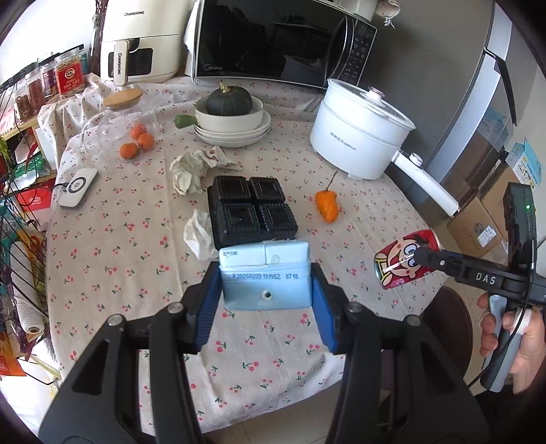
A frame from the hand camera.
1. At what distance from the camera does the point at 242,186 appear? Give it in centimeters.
Roughly 29.0 centimeters
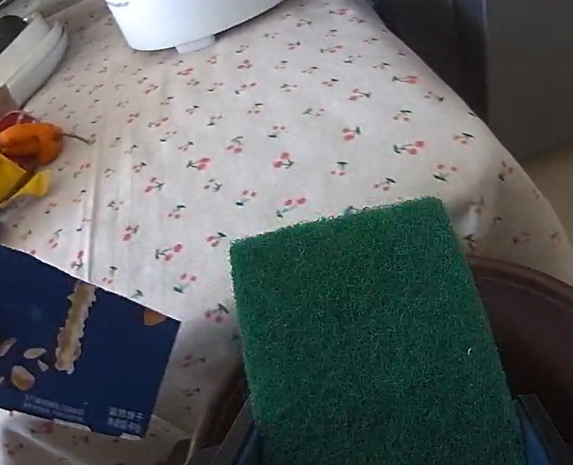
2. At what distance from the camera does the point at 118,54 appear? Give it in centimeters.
Roughly 52.3 centimeters
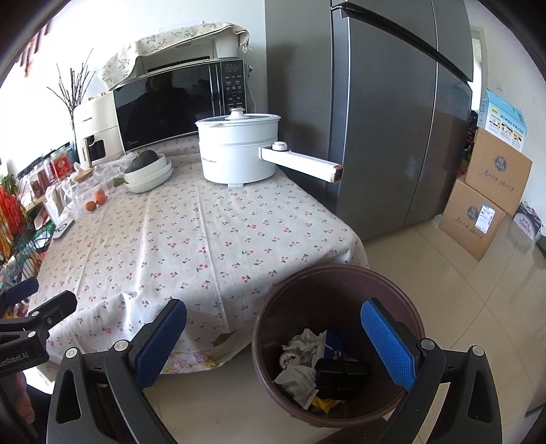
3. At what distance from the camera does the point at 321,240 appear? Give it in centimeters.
Roughly 35.3 centimeters
